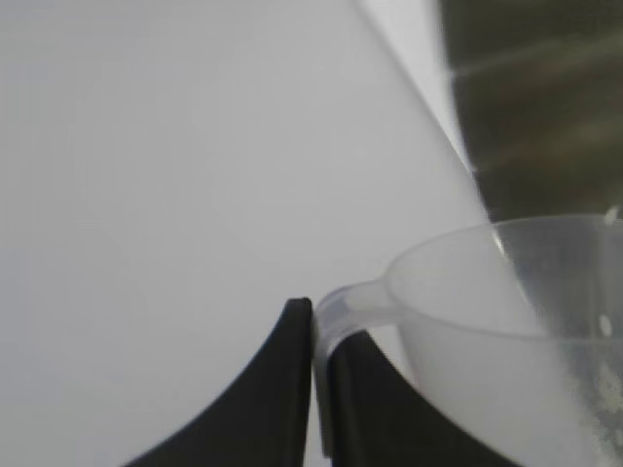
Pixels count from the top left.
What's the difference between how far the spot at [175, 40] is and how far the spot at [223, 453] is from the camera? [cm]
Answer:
35.8 cm.
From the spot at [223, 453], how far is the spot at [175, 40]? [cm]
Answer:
41.4 cm.
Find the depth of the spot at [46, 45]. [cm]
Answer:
41.6 cm.
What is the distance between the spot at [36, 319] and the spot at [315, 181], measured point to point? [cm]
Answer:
24.3 cm.
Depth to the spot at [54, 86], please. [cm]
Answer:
41.3 cm.
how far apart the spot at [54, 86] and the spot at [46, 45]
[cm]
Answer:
3.5 cm.
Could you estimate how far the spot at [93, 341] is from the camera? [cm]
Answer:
39.3 cm.
